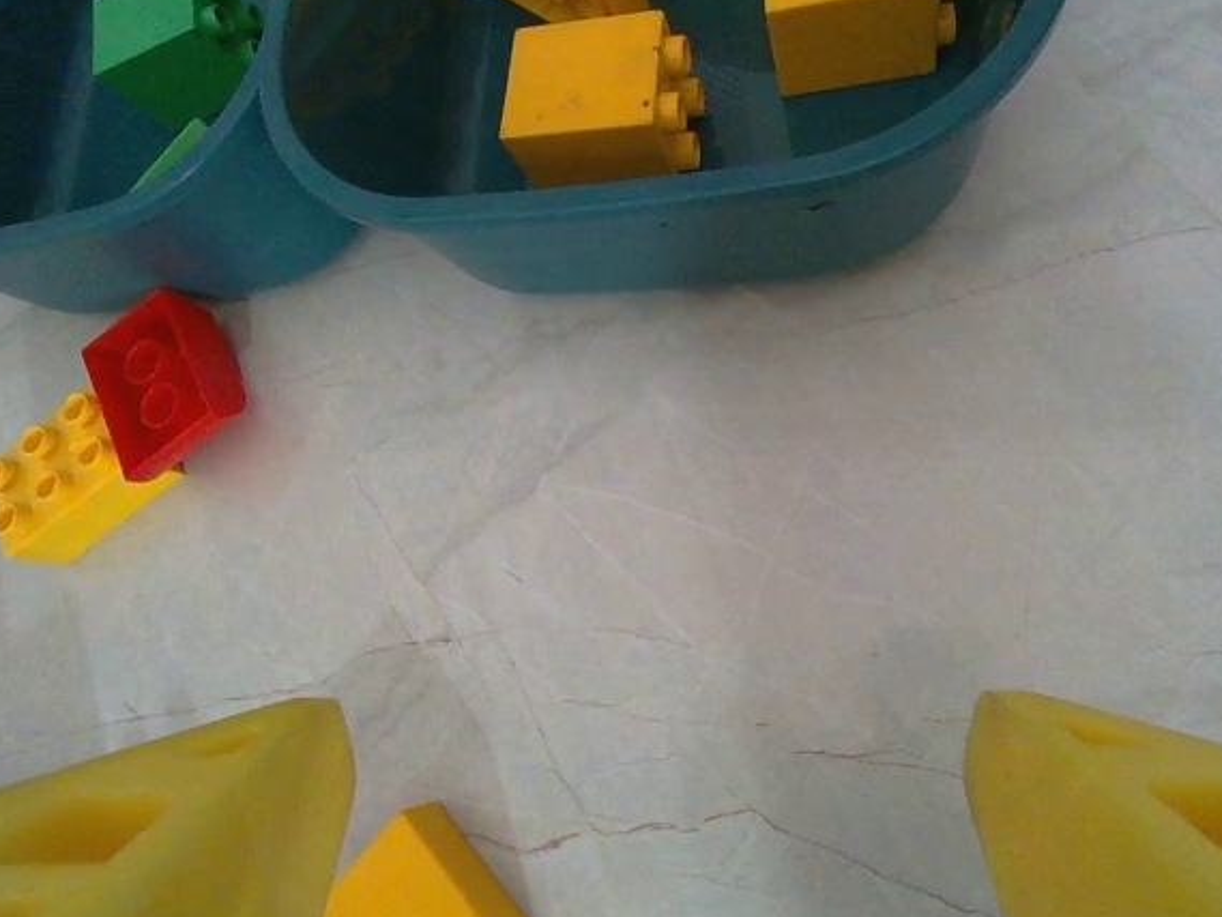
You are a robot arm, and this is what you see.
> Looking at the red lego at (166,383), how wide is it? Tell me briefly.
The red lego at (166,383) has a width of 4.0 cm.
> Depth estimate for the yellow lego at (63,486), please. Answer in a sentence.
The distance between the camera and the yellow lego at (63,486) comes out to 23.3 cm.
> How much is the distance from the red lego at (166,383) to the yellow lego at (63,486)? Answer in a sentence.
The straight-line distance between the red lego at (166,383) and the yellow lego at (63,486) is 4.1 cm.
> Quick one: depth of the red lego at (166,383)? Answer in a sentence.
The range from the camera to the red lego at (166,383) is 23.2 cm.
